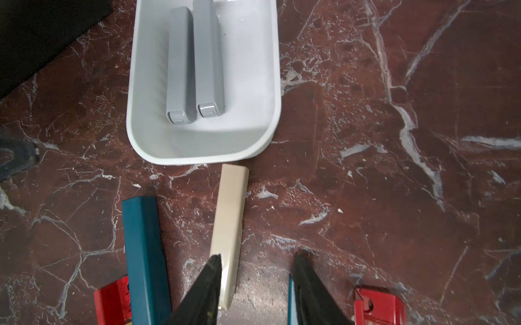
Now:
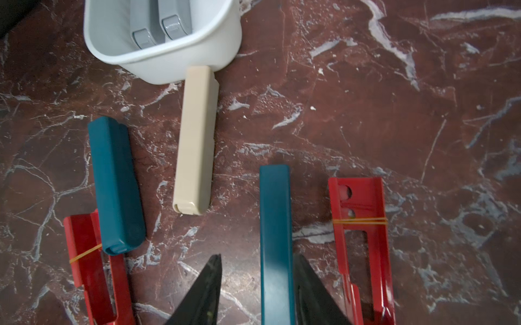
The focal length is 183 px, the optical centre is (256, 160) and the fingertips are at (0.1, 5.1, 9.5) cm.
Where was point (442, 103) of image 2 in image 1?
[465, 228]
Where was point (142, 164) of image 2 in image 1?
[169, 238]
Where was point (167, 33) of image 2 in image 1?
[202, 114]
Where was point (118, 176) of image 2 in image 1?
[149, 260]
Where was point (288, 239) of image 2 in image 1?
out of view
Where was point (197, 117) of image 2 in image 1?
[232, 218]
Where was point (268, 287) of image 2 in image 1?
out of view
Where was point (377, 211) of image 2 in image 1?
out of view
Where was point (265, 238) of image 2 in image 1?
out of view
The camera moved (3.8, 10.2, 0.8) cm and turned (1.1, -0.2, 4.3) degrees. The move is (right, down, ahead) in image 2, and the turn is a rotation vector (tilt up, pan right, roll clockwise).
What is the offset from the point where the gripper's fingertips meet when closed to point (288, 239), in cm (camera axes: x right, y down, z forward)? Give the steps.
Same point in image 1: out of view, so can't triangulate
Depth by eye ≈ 15.1 cm
Right of the camera ≈ 2.7 cm
Down from the camera ≈ 6.1 cm
From the fingertips = (right, down, depth) - fingertips = (2.7, 6.1, 15.1) - (0.1, 5.1, 9.5) = (2.6, 1.0, 5.6) cm
Between the fingers? no
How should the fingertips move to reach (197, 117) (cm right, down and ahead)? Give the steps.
Same point in image 1: (232, 218)
Lens distortion: small
Without the rotation = (232, 218) rotated by (-1.1, 0.2, -4.3) degrees = (237, 223)
Shift in y = 223 - 117 = 106 px
Pixels from centre = 223 - 160 = 63 px
Depth = (focal length * move down - pixels from centre * move ahead) / shift = (183 * 10.2 - 63 * 0.8) / 106 = (1866.6 - 50.4) / 106 = 1816.2 / 106 = 17.1 cm
Right of the camera ≈ -5.5 cm
Down from the camera ≈ -3.8 cm
From the fingertips = (right, down, depth) - fingertips = (-5.5, -3.8, 17.1) - (0.1, 5.1, 9.5) = (-5.6, -8.9, 7.6) cm
Between the fingers? no
